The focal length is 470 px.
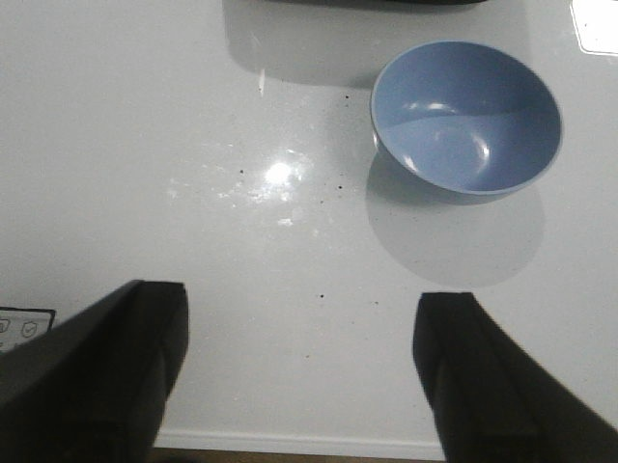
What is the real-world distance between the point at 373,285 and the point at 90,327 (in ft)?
0.861

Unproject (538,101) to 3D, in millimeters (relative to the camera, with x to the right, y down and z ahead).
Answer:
(170, -80, 354)

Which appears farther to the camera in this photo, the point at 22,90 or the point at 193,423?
the point at 22,90

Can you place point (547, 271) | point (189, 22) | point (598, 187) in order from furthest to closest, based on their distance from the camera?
1. point (189, 22)
2. point (598, 187)
3. point (547, 271)

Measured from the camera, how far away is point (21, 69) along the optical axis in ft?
1.335

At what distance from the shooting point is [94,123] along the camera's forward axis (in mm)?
385

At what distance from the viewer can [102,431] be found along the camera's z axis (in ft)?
0.238

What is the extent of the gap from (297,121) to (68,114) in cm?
18.6

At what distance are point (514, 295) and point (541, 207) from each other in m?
0.078

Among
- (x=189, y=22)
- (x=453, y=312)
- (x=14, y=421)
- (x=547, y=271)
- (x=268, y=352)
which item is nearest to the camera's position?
(x=14, y=421)

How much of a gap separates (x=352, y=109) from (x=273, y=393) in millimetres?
234

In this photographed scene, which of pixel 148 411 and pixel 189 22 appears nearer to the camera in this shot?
pixel 148 411

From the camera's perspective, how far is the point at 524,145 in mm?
355

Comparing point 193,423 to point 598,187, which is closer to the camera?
point 193,423

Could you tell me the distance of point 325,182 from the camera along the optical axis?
36.9 cm

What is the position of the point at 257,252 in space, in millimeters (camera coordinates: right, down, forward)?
(-38, 30, 341)

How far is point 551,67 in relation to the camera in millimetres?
435

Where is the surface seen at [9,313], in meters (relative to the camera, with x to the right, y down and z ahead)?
(-0.198, 0.068, 0.314)

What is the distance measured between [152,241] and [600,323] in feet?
1.044

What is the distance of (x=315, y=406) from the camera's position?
29.7cm

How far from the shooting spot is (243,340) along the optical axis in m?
0.313

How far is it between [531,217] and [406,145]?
110mm

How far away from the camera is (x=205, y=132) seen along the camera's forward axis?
0.386 metres
